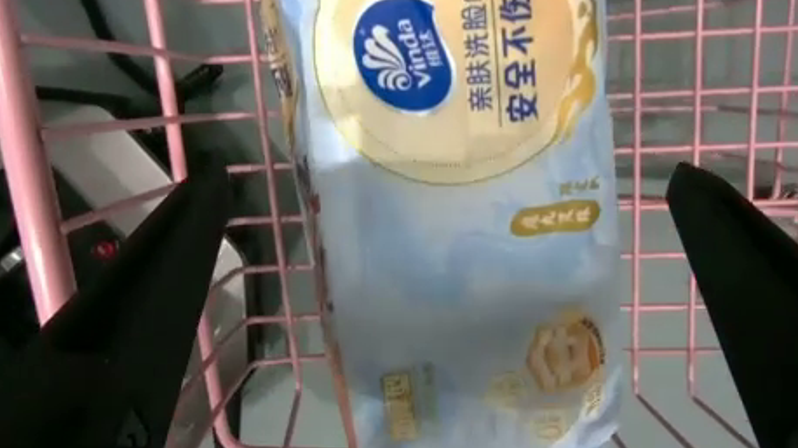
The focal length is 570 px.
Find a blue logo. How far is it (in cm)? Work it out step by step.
Location: (401, 56)
Edge pixels: (359, 69), (442, 42)
Apparent span = √((442 − 359)² + (69 − 42)²) = 87 px
Real span ≈ 1.9 cm
Depth = focal length × real span ÷ apparent span = 570 × 1.9 ÷ 87 = 12.4 cm
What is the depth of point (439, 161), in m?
0.13
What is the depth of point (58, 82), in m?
0.86
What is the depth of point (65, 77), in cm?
86.2
